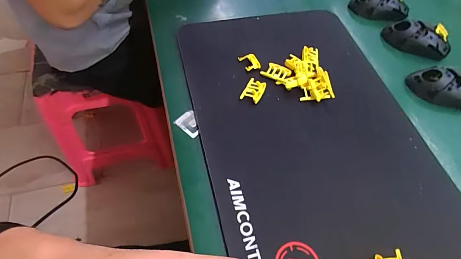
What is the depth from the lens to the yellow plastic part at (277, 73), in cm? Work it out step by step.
Edges: (268, 63), (290, 76)
Physical span across the line of sight ~ 3.8 cm
Span in pixels = sqrt((290 - 268)**2 + (76 - 63)**2) = 26 px
Focal length ~ 280 px
Depth = focal length * physical span / span in pixels = 280 * 3.8 / 26 = 40.9 cm
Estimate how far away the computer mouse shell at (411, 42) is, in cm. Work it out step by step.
Edges: (382, 29), (451, 47)
Physical span across the line of sight ~ 12.9 cm
Span in pixels = sqrt((451 - 382)**2 + (47 - 29)**2) = 71 px
Depth = focal length * physical span / span in pixels = 280 * 12.9 / 71 = 50.9 cm
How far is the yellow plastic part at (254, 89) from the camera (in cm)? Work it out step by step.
Edges: (263, 82), (254, 104)
Physical span across the line of sight ~ 3.4 cm
Span in pixels = sqrt((263 - 254)**2 + (104 - 82)**2) = 24 px
Depth = focal length * physical span / span in pixels = 280 * 3.4 / 24 = 39.7 cm
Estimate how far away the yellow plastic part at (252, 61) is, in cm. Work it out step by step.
Edges: (237, 57), (260, 68)
Physical span across the line of sight ~ 3.9 cm
Span in pixels = sqrt((260 - 237)**2 + (68 - 57)**2) = 25 px
Depth = focal length * physical span / span in pixels = 280 * 3.9 / 25 = 43.7 cm
